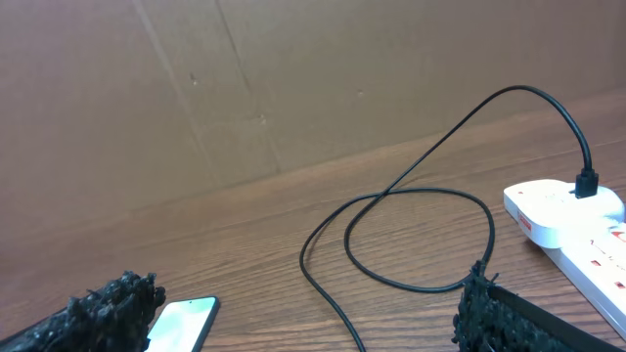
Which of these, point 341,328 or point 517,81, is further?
point 517,81

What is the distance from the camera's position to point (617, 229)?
0.263m

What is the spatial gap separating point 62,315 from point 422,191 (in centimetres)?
43.4

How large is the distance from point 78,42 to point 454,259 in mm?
715

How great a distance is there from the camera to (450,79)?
55.4 cm

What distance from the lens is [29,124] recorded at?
66.6 cm

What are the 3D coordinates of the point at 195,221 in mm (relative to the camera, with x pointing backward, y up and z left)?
(-587, -87, 213)

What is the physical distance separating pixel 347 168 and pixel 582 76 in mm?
425

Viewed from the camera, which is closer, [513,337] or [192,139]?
[513,337]

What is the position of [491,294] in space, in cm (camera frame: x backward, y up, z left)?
(-8.1, -3.1, -4.6)

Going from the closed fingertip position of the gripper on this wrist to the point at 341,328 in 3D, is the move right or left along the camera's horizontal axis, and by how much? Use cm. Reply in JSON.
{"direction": "right", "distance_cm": 3.0}

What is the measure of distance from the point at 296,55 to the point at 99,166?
50.3 centimetres

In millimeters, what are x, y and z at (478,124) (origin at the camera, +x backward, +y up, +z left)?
(-573, 91, -306)

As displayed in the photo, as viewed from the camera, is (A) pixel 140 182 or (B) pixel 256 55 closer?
(B) pixel 256 55

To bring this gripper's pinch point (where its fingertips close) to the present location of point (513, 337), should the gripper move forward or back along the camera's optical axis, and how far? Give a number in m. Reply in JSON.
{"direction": "back", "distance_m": 0.022}

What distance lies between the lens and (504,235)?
329 millimetres

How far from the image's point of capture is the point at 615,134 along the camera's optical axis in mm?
418

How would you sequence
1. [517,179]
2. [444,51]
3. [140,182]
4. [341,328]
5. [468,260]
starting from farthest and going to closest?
1. [140,182]
2. [444,51]
3. [517,179]
4. [468,260]
5. [341,328]

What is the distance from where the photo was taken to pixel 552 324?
6.4 cm

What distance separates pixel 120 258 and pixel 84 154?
283mm

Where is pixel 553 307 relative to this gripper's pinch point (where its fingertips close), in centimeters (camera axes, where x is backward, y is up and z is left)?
(-15.4, -7.0, -19.2)

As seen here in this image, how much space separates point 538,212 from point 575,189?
35 mm

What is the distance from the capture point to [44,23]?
22.65 inches

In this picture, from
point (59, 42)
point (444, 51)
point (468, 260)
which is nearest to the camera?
point (468, 260)

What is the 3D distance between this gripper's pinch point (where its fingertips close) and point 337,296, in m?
0.252

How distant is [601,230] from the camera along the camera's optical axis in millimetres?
256

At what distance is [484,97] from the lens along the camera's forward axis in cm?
56.1
